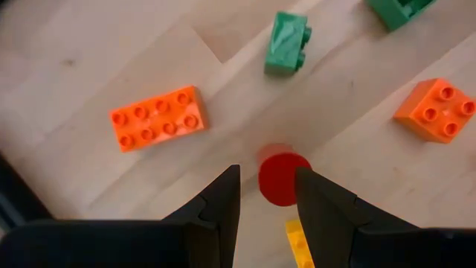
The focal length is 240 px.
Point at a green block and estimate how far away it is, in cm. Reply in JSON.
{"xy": [287, 42], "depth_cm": 14.9}
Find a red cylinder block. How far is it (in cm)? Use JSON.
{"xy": [283, 179], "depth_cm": 12.4}
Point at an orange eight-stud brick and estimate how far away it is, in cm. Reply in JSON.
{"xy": [155, 117], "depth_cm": 17.3}
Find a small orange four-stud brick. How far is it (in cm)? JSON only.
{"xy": [436, 109], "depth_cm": 15.3}
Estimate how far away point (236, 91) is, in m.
0.183
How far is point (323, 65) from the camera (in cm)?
17.6
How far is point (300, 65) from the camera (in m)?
0.154
